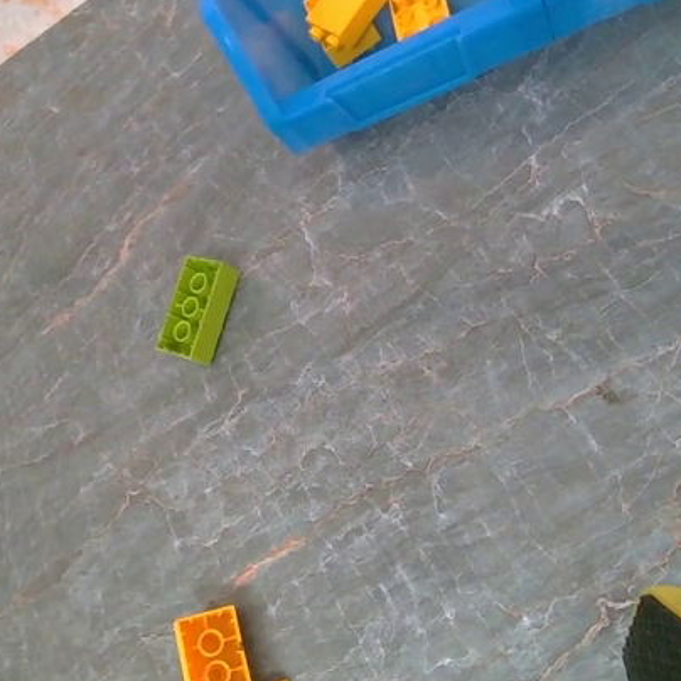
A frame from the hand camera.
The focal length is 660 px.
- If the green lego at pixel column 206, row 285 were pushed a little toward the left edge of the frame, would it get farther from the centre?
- yes
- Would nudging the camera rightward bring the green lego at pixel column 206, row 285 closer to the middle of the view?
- no
